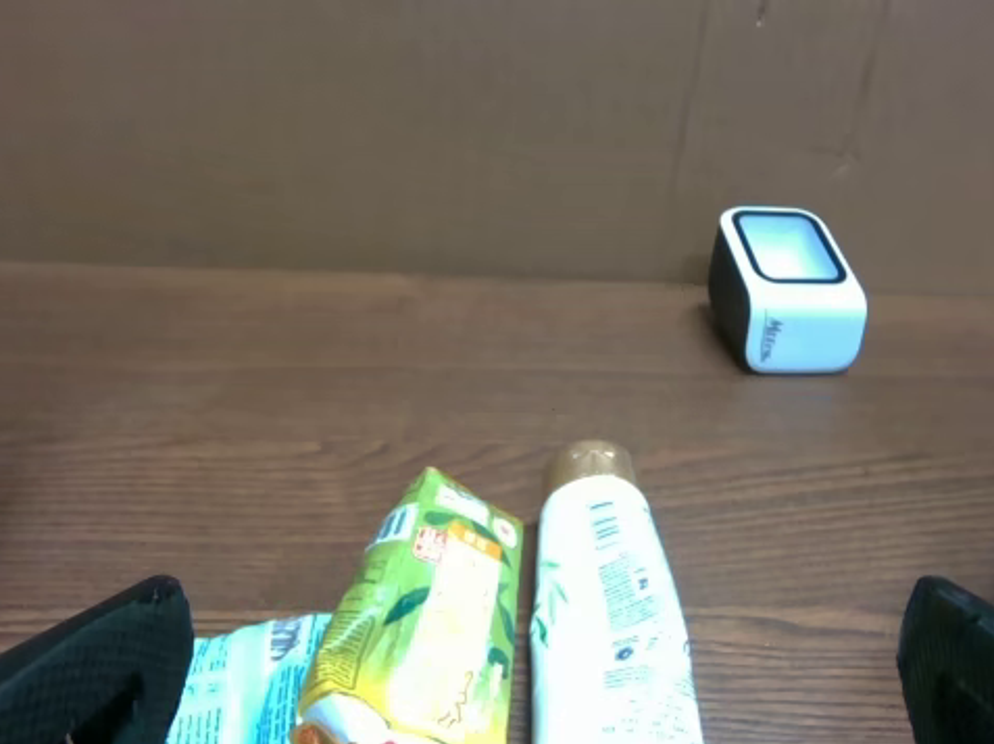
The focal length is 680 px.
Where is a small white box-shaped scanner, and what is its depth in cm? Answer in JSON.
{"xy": [784, 288], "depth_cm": 48.0}
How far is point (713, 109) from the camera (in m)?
0.564
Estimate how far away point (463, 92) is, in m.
0.555
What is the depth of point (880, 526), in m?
0.365
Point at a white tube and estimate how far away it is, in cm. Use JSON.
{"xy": [611, 676], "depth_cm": 23.4}
